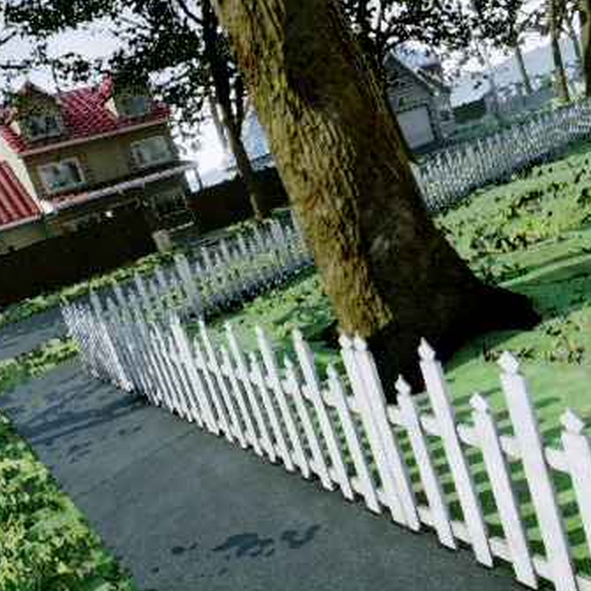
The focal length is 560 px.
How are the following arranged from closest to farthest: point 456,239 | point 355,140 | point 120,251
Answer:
point 355,140 → point 456,239 → point 120,251

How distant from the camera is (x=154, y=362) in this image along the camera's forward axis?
566cm

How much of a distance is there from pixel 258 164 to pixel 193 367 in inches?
1584

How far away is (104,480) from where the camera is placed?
483cm

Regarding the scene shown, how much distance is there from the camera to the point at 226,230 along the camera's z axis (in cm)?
2530

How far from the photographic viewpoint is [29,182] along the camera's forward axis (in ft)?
90.6

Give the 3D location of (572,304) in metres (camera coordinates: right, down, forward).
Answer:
(2.43, 0.06, 5.03)

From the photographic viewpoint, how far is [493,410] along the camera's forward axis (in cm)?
391

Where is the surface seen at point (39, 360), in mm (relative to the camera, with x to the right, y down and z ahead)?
(-4950, 1219, 10884)

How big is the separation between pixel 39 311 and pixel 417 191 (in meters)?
17.0

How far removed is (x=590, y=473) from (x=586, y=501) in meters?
0.14

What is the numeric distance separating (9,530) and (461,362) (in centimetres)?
383

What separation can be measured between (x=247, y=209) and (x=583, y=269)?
2381 centimetres

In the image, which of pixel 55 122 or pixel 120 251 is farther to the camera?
pixel 55 122

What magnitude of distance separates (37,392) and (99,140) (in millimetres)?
23568

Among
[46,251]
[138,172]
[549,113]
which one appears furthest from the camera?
[549,113]

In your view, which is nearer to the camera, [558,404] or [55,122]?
[558,404]

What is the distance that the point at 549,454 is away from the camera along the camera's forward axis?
7.18ft

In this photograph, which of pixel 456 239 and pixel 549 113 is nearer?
pixel 456 239

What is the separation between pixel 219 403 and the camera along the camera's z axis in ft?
15.3

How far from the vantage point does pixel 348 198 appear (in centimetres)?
472

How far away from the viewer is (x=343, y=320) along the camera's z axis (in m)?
5.30

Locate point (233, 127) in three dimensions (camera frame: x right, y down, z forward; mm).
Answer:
(-2690, -7296, 23900)
